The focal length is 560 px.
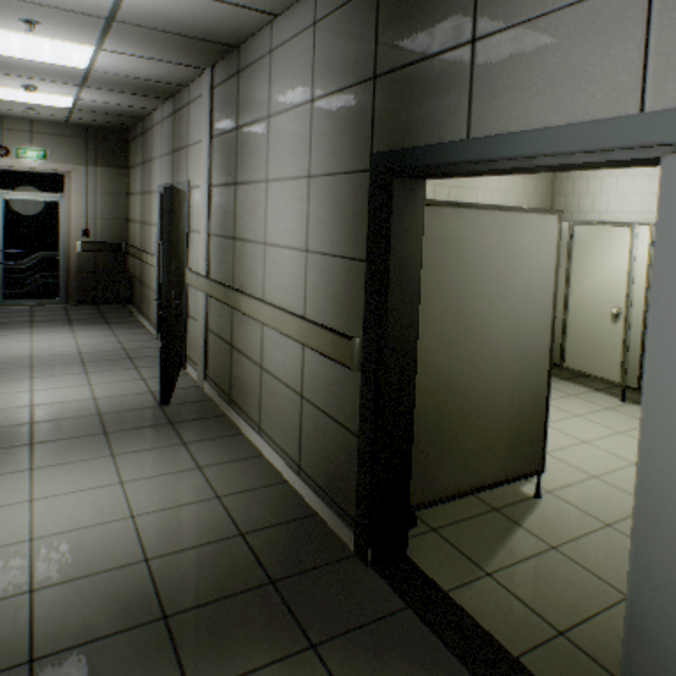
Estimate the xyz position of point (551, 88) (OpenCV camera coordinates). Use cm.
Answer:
(74, -87, 178)

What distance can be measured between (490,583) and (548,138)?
7.56 ft

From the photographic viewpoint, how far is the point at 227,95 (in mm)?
5176

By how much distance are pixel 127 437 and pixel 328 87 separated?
325 centimetres

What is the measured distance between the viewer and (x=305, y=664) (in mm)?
2572

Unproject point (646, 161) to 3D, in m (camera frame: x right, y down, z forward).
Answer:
(0.94, -0.54, 1.55)

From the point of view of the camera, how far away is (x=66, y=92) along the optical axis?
7.49 metres

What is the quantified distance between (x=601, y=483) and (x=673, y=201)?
10.8 feet

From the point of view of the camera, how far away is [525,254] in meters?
3.41

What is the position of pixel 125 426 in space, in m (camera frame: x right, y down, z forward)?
(-1.73, 0.70, 5.22)

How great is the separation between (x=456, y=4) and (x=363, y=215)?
1180mm

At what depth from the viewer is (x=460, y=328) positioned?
3291mm

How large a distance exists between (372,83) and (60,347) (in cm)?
647

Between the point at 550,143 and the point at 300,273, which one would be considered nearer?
the point at 550,143

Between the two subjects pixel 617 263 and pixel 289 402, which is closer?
pixel 289 402

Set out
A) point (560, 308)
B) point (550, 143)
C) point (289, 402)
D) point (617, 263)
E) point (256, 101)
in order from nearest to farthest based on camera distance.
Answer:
point (550, 143)
point (289, 402)
point (256, 101)
point (617, 263)
point (560, 308)

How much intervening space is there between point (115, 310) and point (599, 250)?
8.43m

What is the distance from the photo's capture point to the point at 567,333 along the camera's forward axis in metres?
6.50

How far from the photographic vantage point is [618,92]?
1546 millimetres

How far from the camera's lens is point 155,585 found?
3120 millimetres

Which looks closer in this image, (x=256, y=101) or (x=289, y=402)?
(x=289, y=402)

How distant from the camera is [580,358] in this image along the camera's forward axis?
20.9ft

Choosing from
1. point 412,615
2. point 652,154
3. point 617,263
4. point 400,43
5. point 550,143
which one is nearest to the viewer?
point 652,154
